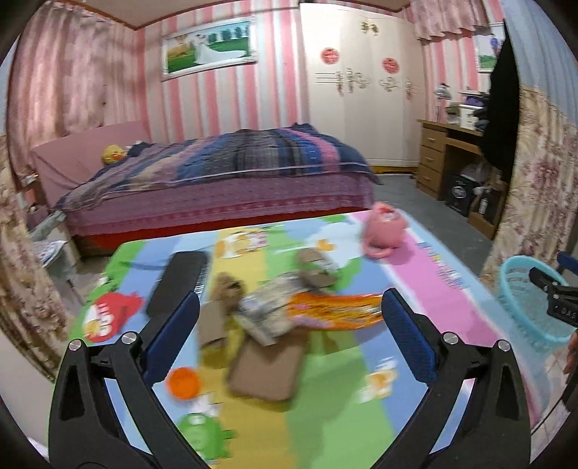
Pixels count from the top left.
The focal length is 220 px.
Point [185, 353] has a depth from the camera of 8.8 inches.
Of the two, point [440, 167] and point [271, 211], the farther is point [440, 167].
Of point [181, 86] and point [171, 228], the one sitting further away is point [181, 86].
